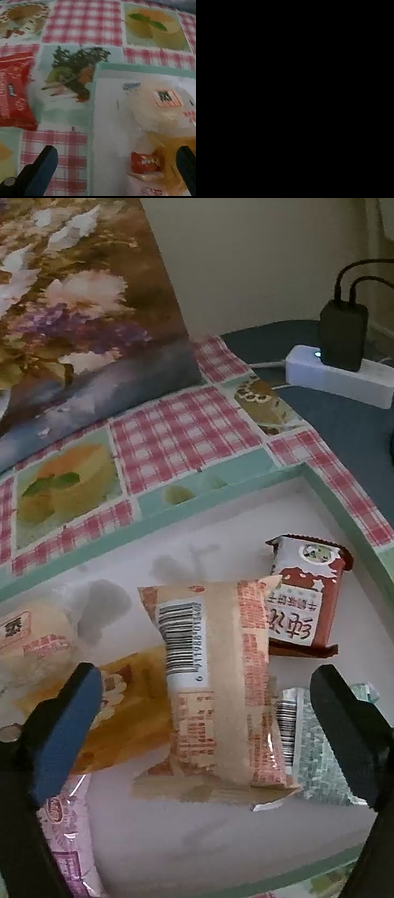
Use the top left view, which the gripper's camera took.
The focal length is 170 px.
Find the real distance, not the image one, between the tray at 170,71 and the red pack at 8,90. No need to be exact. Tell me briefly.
The tray at 170,71 and the red pack at 8,90 sit about 19 cm from each other.

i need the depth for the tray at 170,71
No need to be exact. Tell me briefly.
From where the picture was taken, the tray at 170,71 is about 19 cm away.

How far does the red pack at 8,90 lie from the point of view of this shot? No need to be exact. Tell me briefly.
The distance between the lens and the red pack at 8,90 is 15 cm.

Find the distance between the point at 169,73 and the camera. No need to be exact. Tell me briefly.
Seen from the camera, the point at 169,73 lies at a depth of 20 cm.

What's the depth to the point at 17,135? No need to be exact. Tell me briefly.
The point at 17,135 lies at roughly 18 cm from the camera.

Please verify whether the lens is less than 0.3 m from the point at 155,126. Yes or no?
yes

